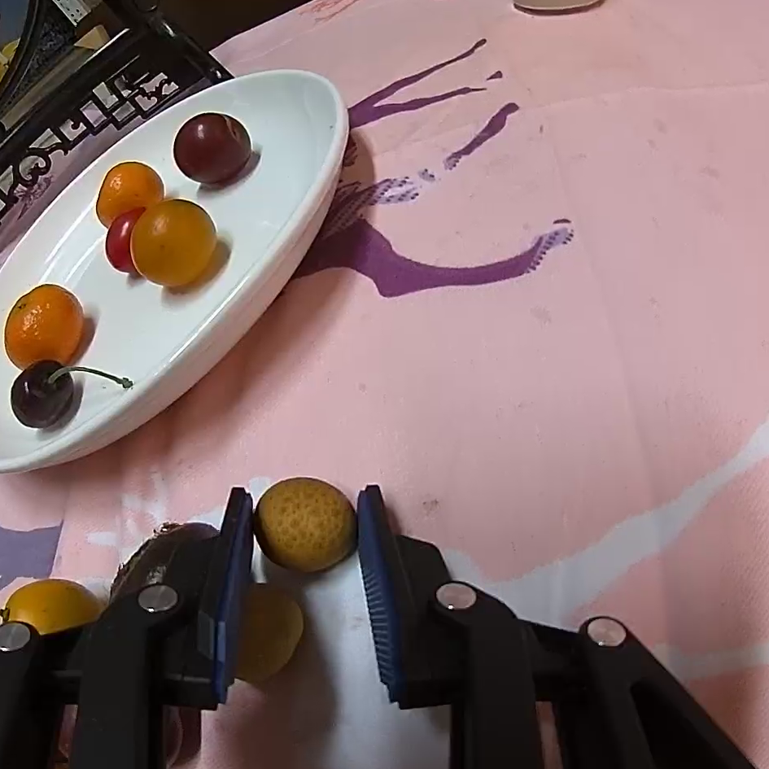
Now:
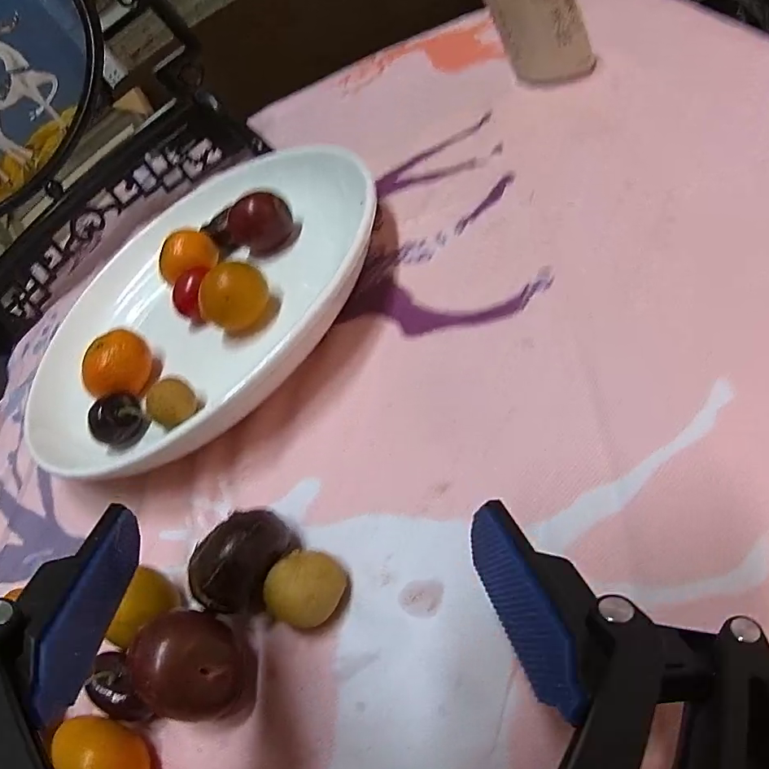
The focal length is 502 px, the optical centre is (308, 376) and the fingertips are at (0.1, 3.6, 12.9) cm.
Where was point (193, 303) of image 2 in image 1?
[125, 252]
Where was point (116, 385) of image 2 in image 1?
[41, 353]
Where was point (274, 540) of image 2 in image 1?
[209, 563]
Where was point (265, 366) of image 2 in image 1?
[205, 333]
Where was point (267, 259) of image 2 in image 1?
[218, 194]
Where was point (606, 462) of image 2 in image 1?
[645, 483]
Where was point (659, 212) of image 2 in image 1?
[699, 163]
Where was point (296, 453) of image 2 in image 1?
[244, 443]
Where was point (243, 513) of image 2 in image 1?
[175, 525]
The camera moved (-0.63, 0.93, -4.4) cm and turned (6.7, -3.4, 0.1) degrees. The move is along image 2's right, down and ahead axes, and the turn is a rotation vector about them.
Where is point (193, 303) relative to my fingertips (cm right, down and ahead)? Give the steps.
Match in image 1: (125, 252)
Lens distortion: too large to triangulate
Estimated depth ≈ 27.5 cm
Right of the camera ≈ -6.5 cm
Down from the camera ≈ -4.1 cm
From the fingertips = (right, down, depth) - fingertips = (-6.5, -4.1, 27.5) - (0.1, 3.6, 12.9) = (-6.6, -7.7, 14.6) cm
Between the fingers? no
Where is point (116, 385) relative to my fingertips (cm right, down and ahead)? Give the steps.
Match in image 1: (41, 353)
Lens distortion: too large to triangulate
Estimated depth ≈ 26.2 cm
Right of the camera ≈ -10.6 cm
Down from the camera ≈ 0.5 cm
From the fingertips = (right, down, depth) - fingertips = (-10.6, 0.5, 26.2) - (0.1, 3.6, 12.9) = (-10.7, -3.1, 13.3) cm
Between the fingers? no
